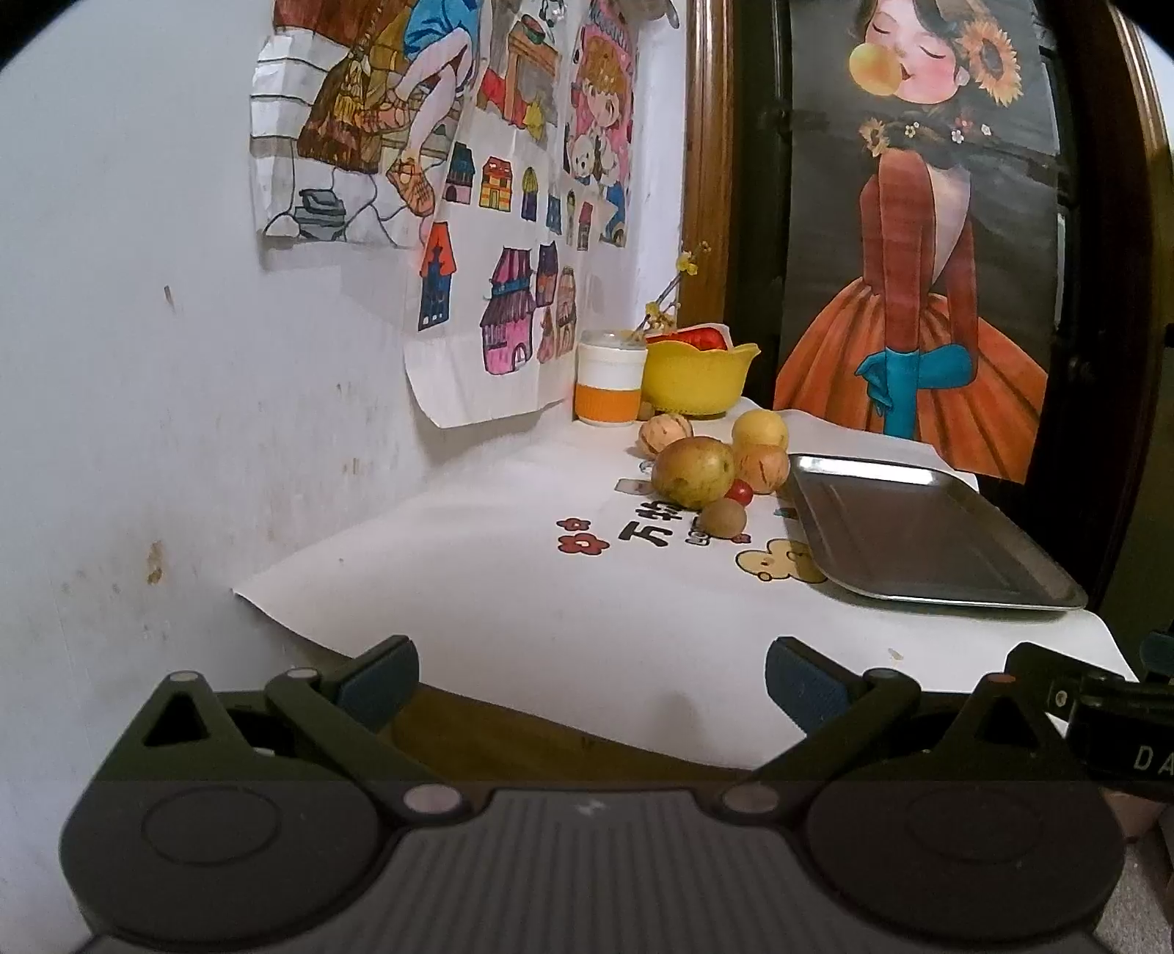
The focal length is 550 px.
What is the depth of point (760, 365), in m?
1.014
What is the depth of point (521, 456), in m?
0.487
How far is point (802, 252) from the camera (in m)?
0.906
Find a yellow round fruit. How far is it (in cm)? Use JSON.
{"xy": [760, 425], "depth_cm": 50.7}
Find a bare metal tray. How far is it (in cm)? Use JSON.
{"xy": [890, 531], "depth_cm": 37.4}
